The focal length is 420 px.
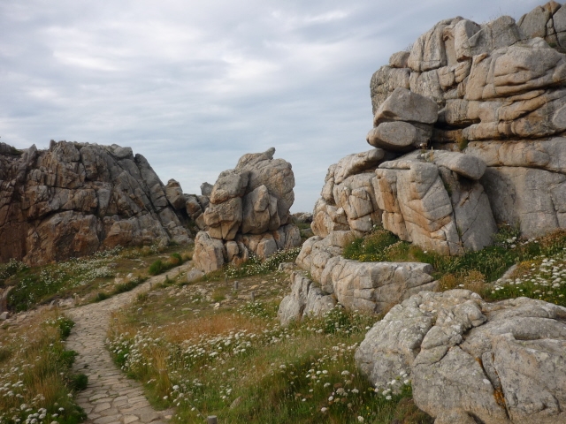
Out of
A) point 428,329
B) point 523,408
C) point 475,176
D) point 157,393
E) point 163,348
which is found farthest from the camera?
point 475,176

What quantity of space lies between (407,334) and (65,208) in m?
37.3

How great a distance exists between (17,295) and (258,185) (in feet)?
60.2

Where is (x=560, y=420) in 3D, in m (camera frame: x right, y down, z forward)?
(3.93, 2.96, 5.95)

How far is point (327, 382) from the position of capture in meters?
8.20

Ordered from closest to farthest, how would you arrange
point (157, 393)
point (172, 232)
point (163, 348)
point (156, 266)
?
point (157, 393), point (163, 348), point (156, 266), point (172, 232)

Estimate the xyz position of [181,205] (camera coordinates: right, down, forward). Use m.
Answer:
(-11.78, -0.77, 48.81)

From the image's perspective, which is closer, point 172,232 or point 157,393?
point 157,393

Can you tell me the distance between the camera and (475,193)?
1541cm

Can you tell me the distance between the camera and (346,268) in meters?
14.8

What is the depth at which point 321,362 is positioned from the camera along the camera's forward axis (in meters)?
9.20

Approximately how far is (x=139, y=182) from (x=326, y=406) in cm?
4299

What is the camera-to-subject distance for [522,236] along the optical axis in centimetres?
1490

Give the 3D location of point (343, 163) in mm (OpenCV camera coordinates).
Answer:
(3033, -2413, 21000)

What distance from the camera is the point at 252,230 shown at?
2930 centimetres

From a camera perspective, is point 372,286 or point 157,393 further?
point 372,286

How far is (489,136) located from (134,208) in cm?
3518

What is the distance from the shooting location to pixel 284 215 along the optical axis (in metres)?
30.6

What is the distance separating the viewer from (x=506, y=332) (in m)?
7.31

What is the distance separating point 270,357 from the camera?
10438 mm

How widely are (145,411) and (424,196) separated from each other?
10.9 meters

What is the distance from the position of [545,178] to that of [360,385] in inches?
454

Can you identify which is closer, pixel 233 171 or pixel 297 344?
pixel 297 344
